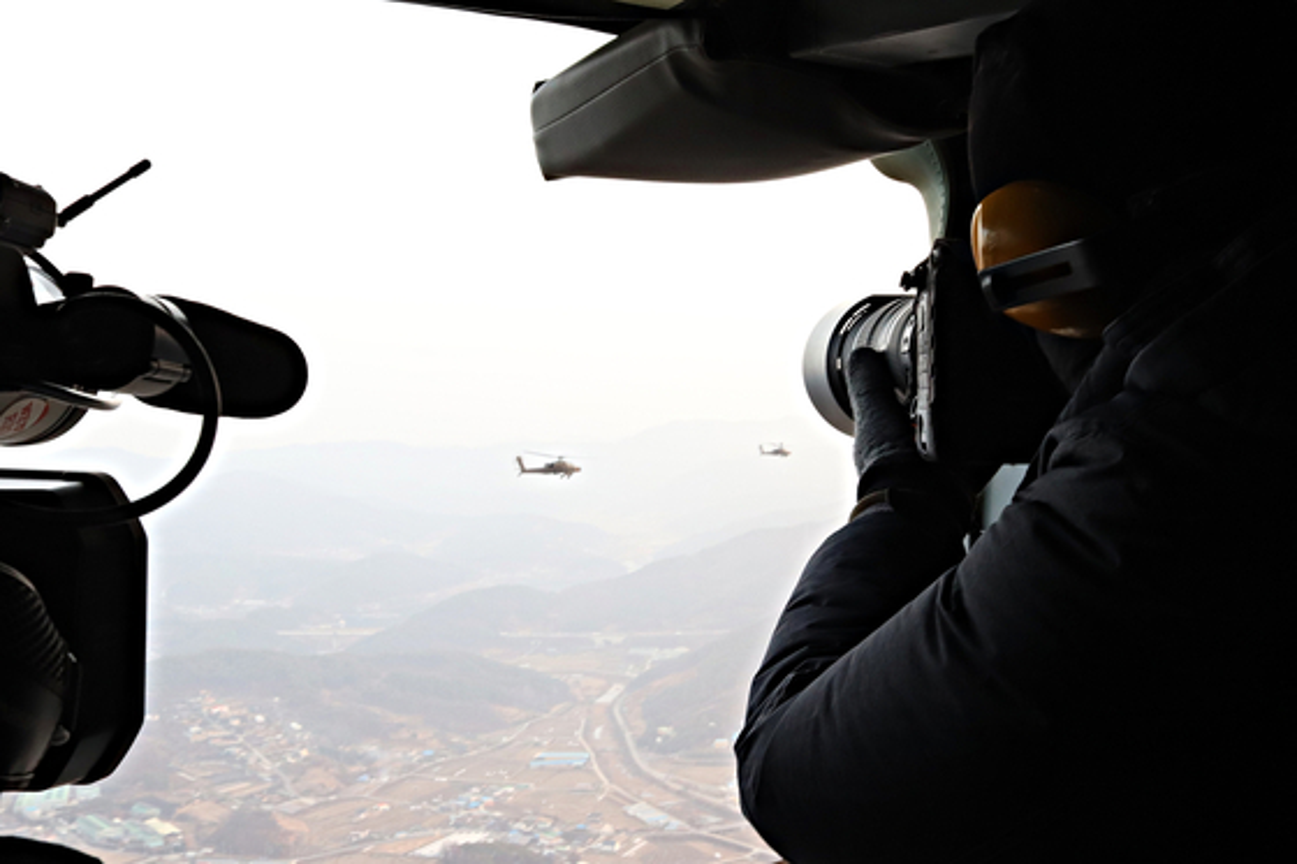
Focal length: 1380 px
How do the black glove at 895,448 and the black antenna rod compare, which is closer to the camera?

the black antenna rod

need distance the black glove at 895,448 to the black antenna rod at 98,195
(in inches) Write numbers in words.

twenty inches

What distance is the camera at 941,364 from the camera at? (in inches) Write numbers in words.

thirty-two inches

